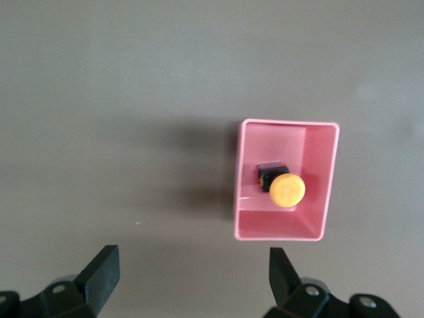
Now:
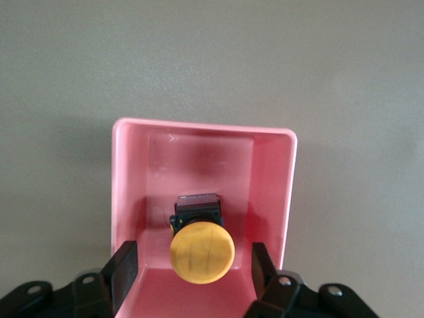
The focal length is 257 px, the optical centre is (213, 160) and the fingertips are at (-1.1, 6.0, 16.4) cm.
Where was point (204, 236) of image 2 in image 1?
[290, 180]
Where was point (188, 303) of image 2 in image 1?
[269, 225]
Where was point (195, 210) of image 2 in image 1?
[275, 170]
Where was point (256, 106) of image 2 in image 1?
[307, 106]
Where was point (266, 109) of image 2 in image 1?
[313, 108]
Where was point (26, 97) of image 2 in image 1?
[166, 105]
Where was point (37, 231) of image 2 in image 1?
[172, 185]
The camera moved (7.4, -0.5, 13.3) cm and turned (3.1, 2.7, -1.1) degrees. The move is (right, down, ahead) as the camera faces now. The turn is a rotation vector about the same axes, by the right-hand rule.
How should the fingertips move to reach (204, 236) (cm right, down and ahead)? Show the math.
In image 1: (290, 180)
Lens distortion: small
With the camera's turn undone = (290, 180) rotated by (-3.1, -2.7, 1.1) degrees = (277, 195)
Shift in x = 277 - 204 = 73 px
Pixels from centre = 277 - 213 = 64 px
Depth = (focal length × move right - pixels from centre × move ahead) / shift = (257 × 7.4 - 64 × 13.3) / 73 = (1901.8 - 851.2) / 73 = 1050.6 / 73 = 14.4 cm
Right of the camera = (x - centre x) × depth / focal length = (204 - 213) × 14.4 / 257 = -0.5 cm
Down from the camera = (y - centre y) × depth / focal length = (236 - 160) × 14.4 / 257 = 4.3 cm
Offset = (right, down, depth) - fingertips = (-0.5, 4.3, 14.4) - (-1.1, 6.0, 16.4) = (0.6, -1.7, -2.0) cm
Would closing now pinch that exact spot? no
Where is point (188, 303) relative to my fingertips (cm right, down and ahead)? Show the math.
In image 1: (269, 225)
Lens distortion: small
With the camera's turn undone = (269, 225) rotated by (-3.1, -2.7, 1.1) degrees = (256, 240)
Shift in x = 256 - 188 = 68 px
Pixels from centre = 256 - 213 = 43 px
Depth = (focal length × move right - pixels from centre × move ahead) / shift = (257 × 7.4 - 43 × 13.3) / 68 = (1901.8 - 571.9) / 68 = 1329.9 / 68 = 19.6 cm
Right of the camera = (x - centre x) × depth / focal length = (188 - 213) × 19.6 / 257 = -1.9 cm
Down from the camera = (y - centre y) × depth / focal length = (303 - 160) × 19.6 / 257 = 10.9 cm
Offset = (right, down, depth) - fingertips = (-1.9, 10.9, 19.6) - (-1.1, 6.0, 16.4) = (-0.8, 4.9, 3.2) cm
Would closing now pinch that exact spot? no
